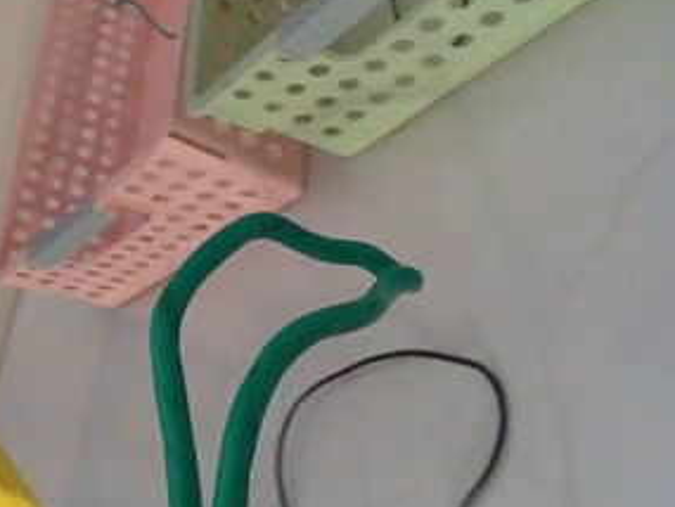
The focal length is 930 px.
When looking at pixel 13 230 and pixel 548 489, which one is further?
pixel 13 230

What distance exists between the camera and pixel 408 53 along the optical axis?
35.4 cm

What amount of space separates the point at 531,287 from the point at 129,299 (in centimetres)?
30.4

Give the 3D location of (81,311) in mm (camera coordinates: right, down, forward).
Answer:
(-176, 40, 622)

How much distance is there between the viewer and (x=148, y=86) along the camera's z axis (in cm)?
64.5

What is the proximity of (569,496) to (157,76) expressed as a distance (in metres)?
0.447

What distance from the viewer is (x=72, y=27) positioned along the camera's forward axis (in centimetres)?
63.0

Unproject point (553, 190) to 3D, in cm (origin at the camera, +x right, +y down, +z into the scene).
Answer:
(7.1, -2.1, 32.5)

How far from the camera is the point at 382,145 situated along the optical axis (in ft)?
1.347

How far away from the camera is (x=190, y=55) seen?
39.4 cm

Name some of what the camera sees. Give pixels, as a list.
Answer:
- green cable [249,392]

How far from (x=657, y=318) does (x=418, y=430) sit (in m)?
0.096

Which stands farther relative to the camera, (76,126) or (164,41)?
(164,41)

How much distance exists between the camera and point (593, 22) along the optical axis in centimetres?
33.6

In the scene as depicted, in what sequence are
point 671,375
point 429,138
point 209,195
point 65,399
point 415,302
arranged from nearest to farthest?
point 671,375, point 415,302, point 429,138, point 209,195, point 65,399

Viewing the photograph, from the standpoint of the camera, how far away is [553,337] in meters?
0.304

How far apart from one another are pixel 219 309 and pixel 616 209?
23.0cm

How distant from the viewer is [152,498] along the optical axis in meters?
0.464
